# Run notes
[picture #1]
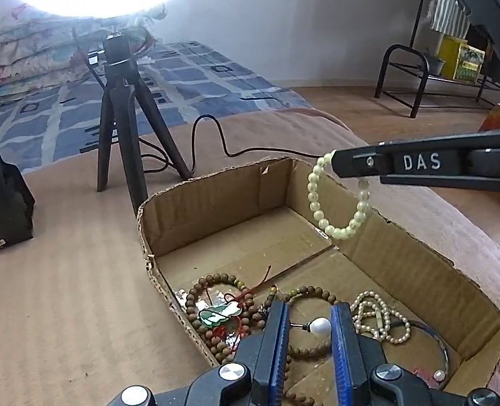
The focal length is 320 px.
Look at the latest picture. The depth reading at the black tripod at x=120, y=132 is 27.8 cm.
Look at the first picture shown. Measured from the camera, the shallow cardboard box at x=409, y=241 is 22.9 cm away.
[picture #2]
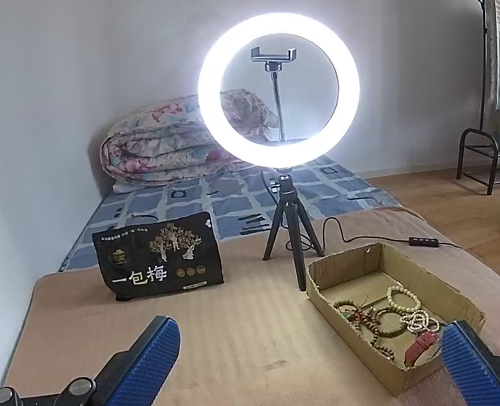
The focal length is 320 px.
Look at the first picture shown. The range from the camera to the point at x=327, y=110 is 154.2 cm.
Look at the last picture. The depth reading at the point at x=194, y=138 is 125.5 cm.
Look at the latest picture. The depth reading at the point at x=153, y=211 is 102.6 cm.
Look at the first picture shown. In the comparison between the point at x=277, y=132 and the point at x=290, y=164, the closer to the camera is the point at x=290, y=164.
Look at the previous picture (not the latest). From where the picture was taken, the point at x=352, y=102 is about 167.7 cm away.
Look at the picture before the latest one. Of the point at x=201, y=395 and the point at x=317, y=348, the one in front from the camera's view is the point at x=201, y=395.
